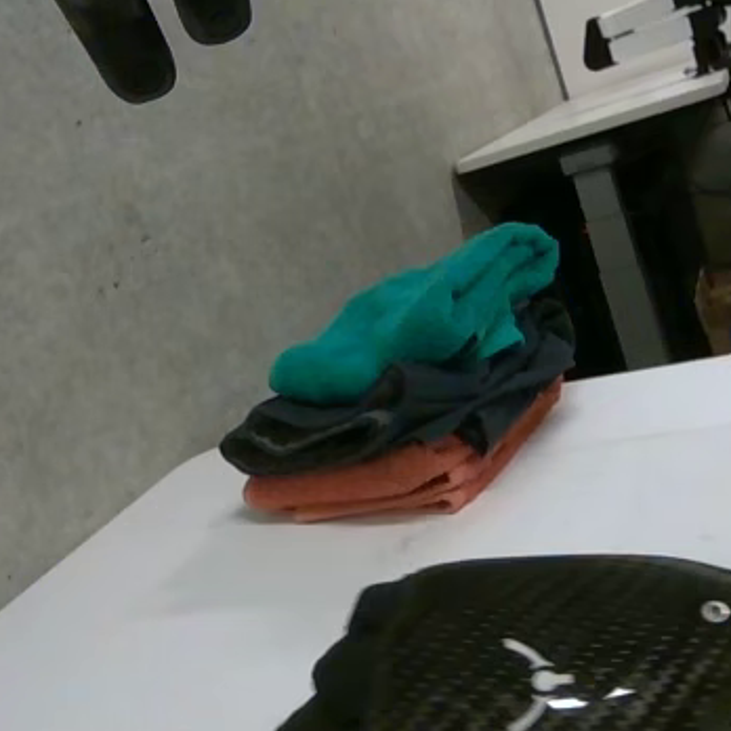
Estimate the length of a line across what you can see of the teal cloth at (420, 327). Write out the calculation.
Physical size ~ 24.3 cm
Opposite edges: (284, 394), (558, 260)
Size in pixels = sqrt((558 - 284)**2 + (394 - 260)**2) = 305 px
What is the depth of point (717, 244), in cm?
228.2
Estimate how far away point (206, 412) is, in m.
0.973
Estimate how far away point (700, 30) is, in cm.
182.5
